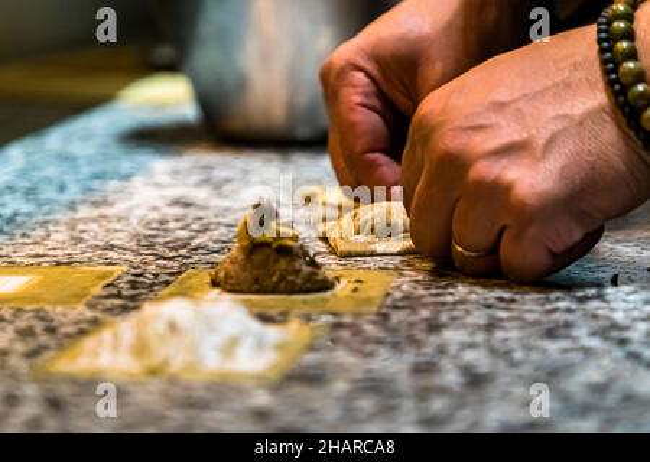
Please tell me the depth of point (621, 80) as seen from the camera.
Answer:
68.7 cm
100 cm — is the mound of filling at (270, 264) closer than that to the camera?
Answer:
Yep
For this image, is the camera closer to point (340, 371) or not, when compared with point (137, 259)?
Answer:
Yep
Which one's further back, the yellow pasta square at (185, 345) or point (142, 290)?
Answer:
Point (142, 290)
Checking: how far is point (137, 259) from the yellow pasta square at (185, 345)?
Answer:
15.9 cm
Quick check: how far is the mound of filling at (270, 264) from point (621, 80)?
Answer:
15.8 cm
